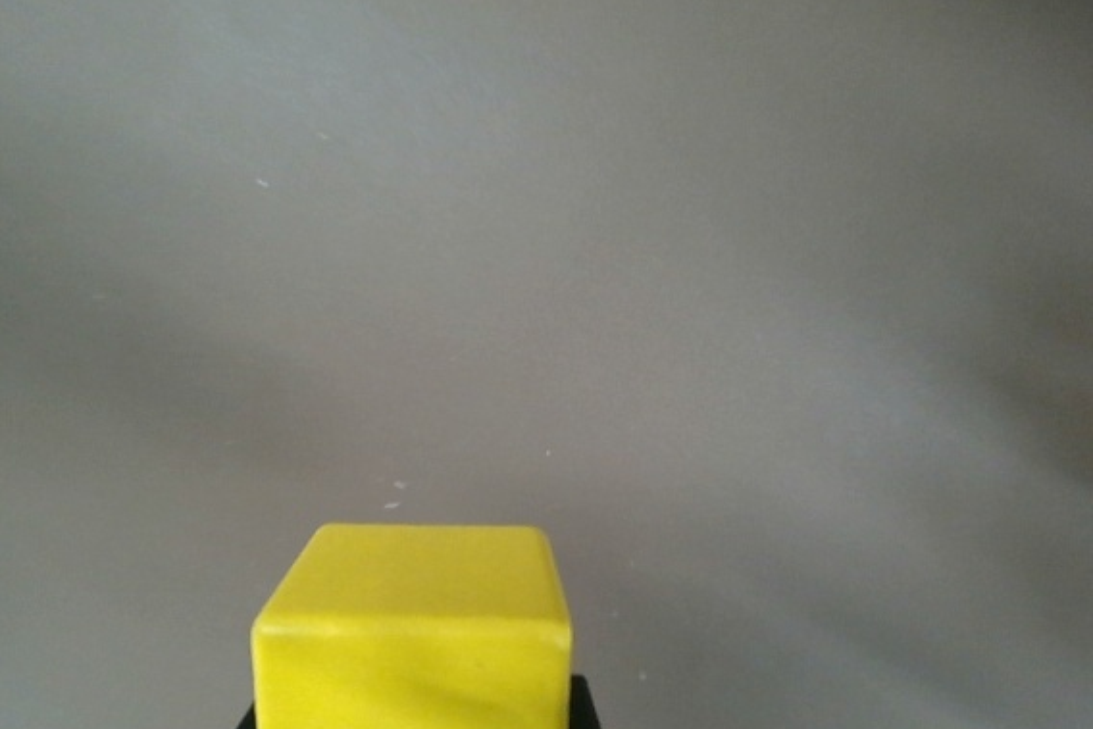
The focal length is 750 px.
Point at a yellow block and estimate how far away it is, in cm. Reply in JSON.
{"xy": [410, 645], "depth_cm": 11.5}
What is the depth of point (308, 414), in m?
0.356
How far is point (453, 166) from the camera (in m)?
0.328
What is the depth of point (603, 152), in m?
0.322
